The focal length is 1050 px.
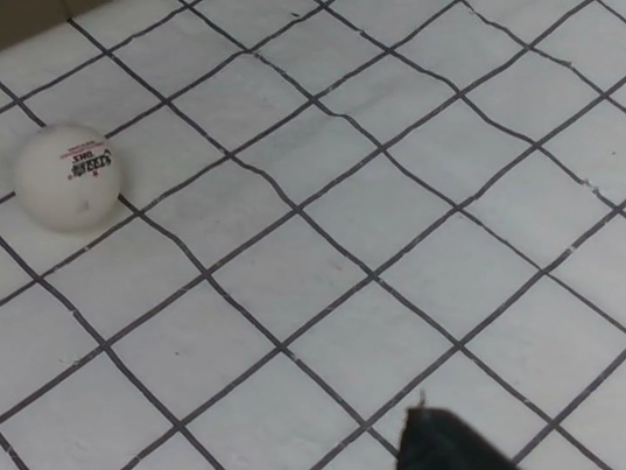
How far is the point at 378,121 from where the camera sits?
0.441 meters

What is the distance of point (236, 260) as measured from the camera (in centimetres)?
38.7

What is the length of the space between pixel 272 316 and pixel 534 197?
4.77 inches

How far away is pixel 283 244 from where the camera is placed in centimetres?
39.5

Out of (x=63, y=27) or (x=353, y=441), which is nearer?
(x=353, y=441)

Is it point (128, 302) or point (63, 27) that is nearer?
point (128, 302)

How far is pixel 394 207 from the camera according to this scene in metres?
0.414

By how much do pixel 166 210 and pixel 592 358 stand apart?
16.0cm

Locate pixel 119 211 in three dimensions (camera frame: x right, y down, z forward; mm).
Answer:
(-73, -9, 393)

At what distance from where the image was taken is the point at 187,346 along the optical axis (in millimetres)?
362

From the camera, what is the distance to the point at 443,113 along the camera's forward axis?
17.75 inches

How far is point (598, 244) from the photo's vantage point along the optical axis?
417mm

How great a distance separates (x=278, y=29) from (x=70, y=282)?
0.164 meters

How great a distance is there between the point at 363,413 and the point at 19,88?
0.642ft

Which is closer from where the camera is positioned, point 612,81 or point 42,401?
point 42,401

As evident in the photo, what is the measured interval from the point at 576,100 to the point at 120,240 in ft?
0.680

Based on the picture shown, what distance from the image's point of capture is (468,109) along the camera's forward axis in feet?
1.494

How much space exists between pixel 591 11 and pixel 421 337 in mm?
206

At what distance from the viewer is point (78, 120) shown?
1.374ft

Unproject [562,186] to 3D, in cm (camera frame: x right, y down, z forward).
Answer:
(9.7, -1.9, 43.4)

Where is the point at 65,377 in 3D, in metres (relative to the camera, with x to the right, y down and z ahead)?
(-0.083, 0.048, 0.348)
